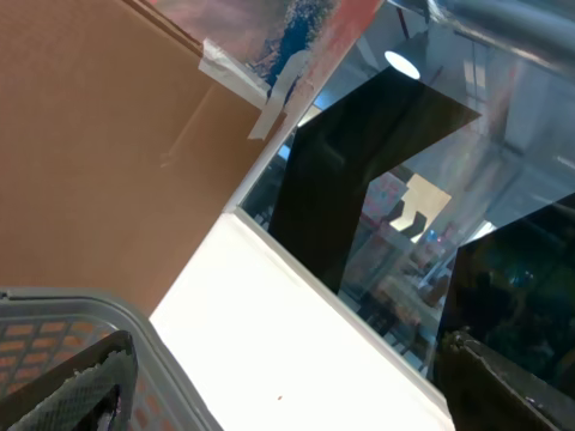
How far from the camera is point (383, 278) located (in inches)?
27.92

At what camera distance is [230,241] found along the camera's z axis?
0.824 meters

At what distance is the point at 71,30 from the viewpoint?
424 mm

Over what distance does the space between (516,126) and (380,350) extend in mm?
446

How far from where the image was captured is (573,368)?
577mm

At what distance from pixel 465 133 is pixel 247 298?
513 millimetres

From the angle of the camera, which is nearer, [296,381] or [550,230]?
[550,230]

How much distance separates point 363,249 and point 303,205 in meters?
0.153

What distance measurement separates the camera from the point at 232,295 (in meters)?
0.802

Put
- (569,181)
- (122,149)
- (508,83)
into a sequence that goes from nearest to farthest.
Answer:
(122,149) < (569,181) < (508,83)

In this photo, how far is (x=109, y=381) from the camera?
0.275ft

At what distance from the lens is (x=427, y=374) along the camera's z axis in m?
0.659

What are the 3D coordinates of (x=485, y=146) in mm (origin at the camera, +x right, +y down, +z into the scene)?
(339, -118, 664)

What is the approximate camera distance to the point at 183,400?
0.423 meters

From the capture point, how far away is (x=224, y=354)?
0.788 metres

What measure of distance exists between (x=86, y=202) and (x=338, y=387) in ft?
1.698

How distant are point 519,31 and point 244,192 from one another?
58.4 centimetres

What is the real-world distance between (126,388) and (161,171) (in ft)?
1.904

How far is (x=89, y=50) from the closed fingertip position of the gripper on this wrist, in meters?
0.479

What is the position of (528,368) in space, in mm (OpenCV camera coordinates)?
(375, 238, 600)

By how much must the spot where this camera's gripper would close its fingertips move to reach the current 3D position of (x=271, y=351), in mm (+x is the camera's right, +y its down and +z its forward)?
(-30, 228, 653)

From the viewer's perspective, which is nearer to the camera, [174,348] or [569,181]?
[569,181]

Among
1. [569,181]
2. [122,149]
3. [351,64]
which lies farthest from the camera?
[351,64]

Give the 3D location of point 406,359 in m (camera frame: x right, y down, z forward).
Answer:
(0.207, 0.252, 0.676)

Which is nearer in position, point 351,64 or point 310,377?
point 310,377

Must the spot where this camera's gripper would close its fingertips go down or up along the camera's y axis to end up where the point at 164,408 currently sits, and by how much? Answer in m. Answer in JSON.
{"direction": "down", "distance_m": 0.180}

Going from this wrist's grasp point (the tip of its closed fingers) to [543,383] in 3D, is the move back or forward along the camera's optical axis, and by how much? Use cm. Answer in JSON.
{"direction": "back", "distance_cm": 2.8}
